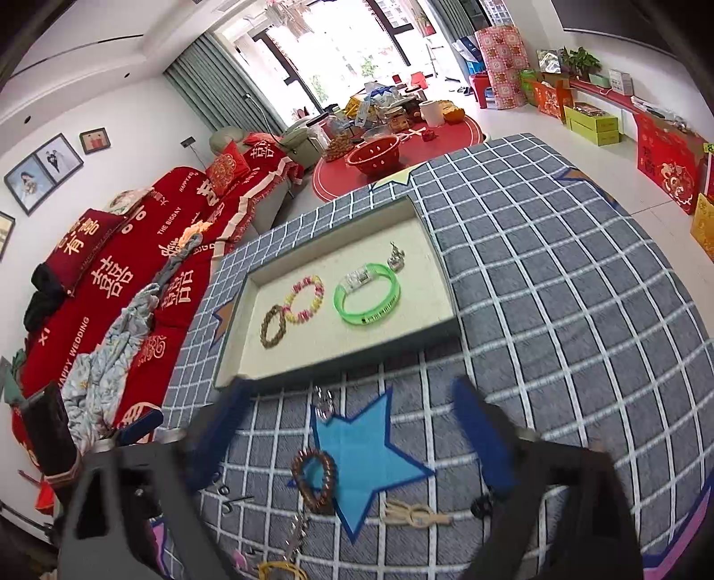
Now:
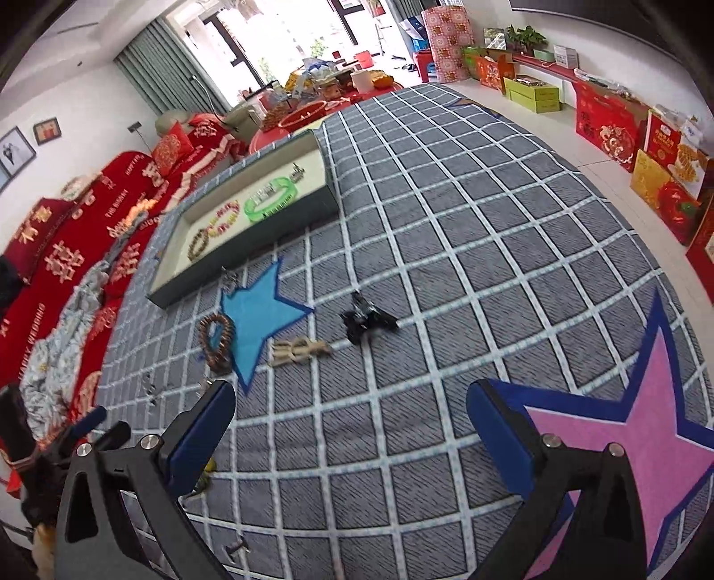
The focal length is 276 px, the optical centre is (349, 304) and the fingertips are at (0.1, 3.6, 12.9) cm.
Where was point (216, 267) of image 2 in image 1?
[304, 378]
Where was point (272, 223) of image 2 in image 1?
[381, 348]
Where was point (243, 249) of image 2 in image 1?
[339, 366]
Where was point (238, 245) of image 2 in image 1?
[334, 364]
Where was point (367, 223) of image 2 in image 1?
[497, 368]
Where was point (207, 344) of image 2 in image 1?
[303, 479]
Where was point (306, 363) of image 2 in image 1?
[424, 528]
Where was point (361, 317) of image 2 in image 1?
[489, 505]
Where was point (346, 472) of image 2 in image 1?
out of view
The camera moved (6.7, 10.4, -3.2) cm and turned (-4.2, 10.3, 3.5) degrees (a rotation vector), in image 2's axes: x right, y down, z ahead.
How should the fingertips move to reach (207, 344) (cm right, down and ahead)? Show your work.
Match in image 1: (303, 479)
Lens distortion: too large to triangulate
Estimated depth ≈ 23.3 cm
Right of the camera ≈ -13.4 cm
Down from the camera ≈ 3.7 cm
Offset = (right, down, depth) − fingertips = (-13.4, 3.7, 23.3) − (0.1, 3.6, 12.9) = (-13.5, 0.1, 10.4) cm
Would closing now pinch that exact spot? no
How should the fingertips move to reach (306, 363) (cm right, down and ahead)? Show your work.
Match in image 1: (424, 528)
Lens distortion: too large to triangulate
Estimated depth ≈ 19.5 cm
Right of the camera = (x − centre x) × depth / focal length = (306 − 349) × 19.5 / 276 = -3.0 cm
Down from the camera = (y − centre y) × depth / focal length = (363 − 304) × 19.5 / 276 = 4.2 cm
Offset = (right, down, depth) − fingertips = (-3.0, 4.2, 19.5) − (0.1, 3.6, 12.9) = (-3.1, 0.6, 6.6) cm
Would closing now pinch that exact spot? no
